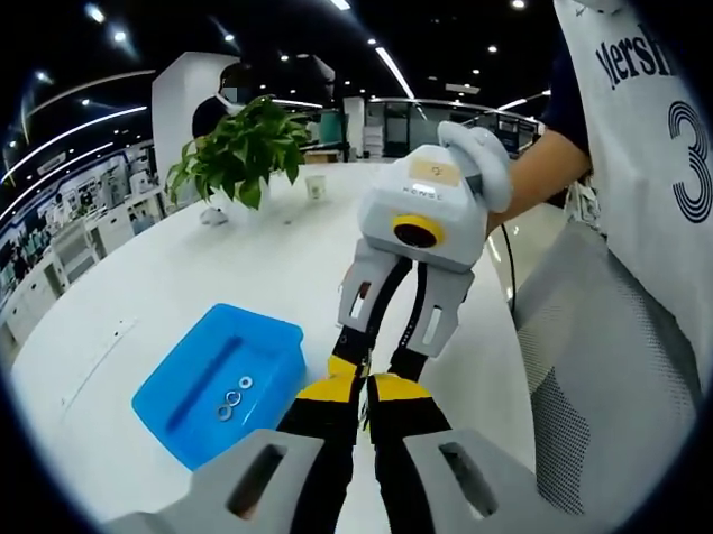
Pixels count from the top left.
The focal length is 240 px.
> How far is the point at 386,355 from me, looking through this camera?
246 millimeters
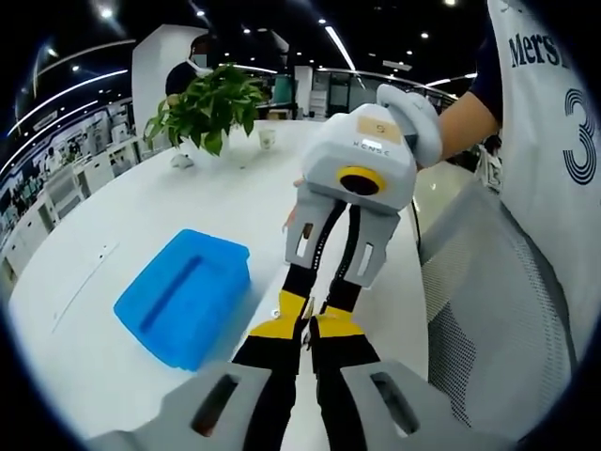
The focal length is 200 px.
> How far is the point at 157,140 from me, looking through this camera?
1852 millimeters
